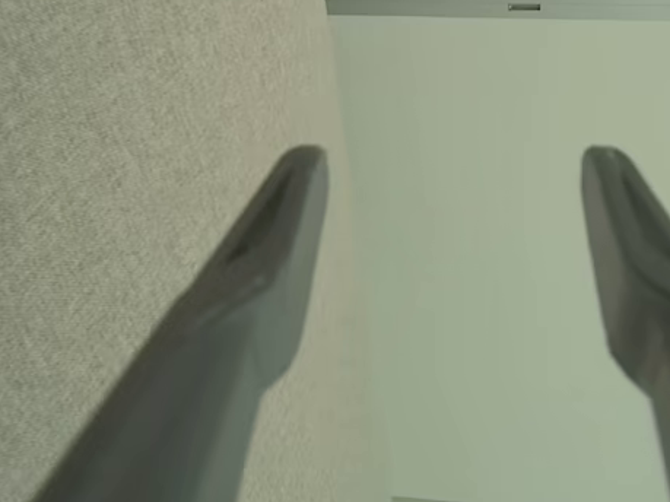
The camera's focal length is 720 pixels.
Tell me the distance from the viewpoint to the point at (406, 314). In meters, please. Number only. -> 1.10
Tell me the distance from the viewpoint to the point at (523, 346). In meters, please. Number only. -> 1.09
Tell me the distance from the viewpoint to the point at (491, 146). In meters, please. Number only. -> 0.87
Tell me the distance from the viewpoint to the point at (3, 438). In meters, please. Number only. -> 0.20
